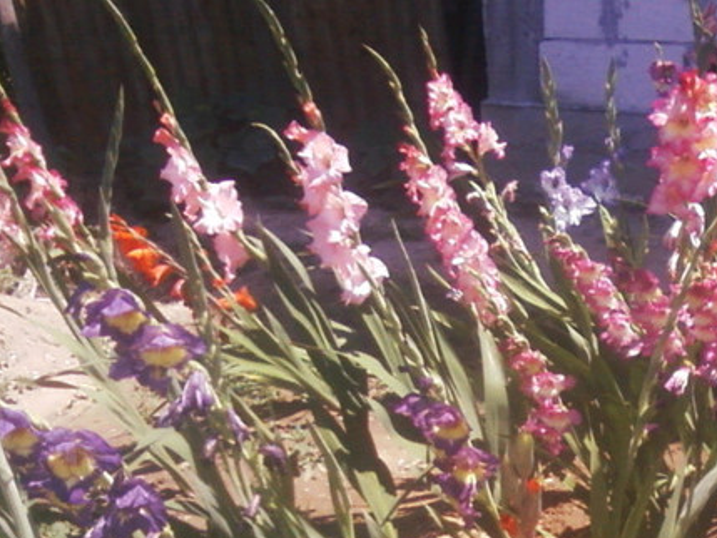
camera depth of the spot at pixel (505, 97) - 478.1cm
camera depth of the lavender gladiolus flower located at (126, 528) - 183.7cm
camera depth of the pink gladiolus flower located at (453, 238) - 234.0cm
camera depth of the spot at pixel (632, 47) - 443.9cm
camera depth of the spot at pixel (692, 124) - 217.1cm
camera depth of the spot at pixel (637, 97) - 452.3cm
